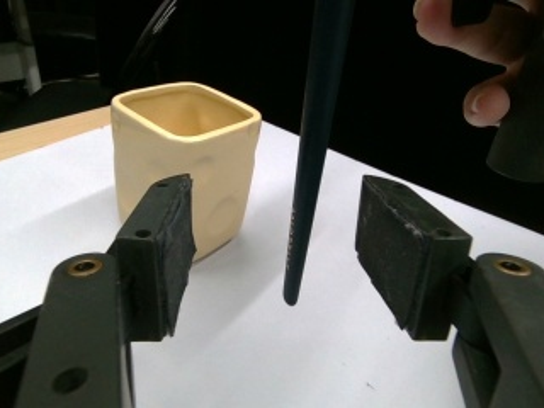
The range from the camera to the yellow square cup located at (184, 162) is 21.9 cm.
From pixel (39, 136) to the yellow square cup located at (184, 162) it is 31.8 cm.
The straight-line distance between pixel (281, 169) and pixel (136, 379) is 27.6 cm.
Along the camera's viewing axis, pixel (4, 330) is 6.3 cm out.
In camera coordinates, pixel (179, 274) has a depth of 9.1 cm.
Straight-line distance, pixel (527, 58) to pixel (4, 330): 17.2 cm.
Given pixel (527, 58) and pixel (39, 136), the farther one from the lens is pixel (39, 136).
In camera coordinates, pixel (281, 169) has a depth of 42.7 cm.
